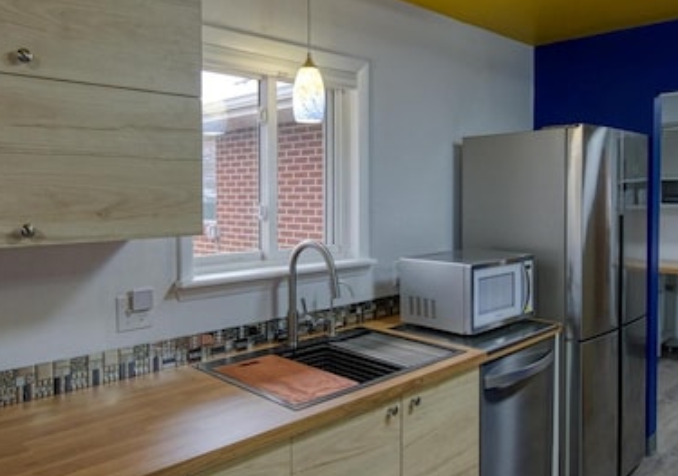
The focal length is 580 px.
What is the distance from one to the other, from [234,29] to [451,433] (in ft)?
5.46

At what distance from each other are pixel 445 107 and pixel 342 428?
194 cm

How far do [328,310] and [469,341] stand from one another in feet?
1.98

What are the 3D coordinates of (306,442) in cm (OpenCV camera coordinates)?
(-9, 56, 160)

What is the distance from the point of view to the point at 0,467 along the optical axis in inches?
50.6

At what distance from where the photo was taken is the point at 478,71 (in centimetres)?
328

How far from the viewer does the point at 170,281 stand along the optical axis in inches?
78.5

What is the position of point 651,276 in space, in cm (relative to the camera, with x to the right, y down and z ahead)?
(180, 22, 334)

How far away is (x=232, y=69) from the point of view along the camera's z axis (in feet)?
7.24

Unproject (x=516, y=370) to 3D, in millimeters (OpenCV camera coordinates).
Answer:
(706, 526, 2326)

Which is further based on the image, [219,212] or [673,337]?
[673,337]

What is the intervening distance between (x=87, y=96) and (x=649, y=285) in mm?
3084

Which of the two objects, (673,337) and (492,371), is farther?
(673,337)

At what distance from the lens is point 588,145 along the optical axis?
2580 mm

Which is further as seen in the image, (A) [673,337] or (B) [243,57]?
(A) [673,337]

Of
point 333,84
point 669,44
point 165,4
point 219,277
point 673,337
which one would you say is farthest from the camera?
point 673,337

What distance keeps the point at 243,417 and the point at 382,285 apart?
132 centimetres

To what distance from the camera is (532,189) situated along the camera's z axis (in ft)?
8.96

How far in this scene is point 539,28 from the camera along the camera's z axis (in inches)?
128

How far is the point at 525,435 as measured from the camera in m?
2.43

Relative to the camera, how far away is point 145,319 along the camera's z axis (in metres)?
1.94

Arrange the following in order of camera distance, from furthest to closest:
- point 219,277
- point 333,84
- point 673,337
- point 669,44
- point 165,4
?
point 673,337, point 669,44, point 333,84, point 219,277, point 165,4

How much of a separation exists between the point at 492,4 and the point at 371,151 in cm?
96
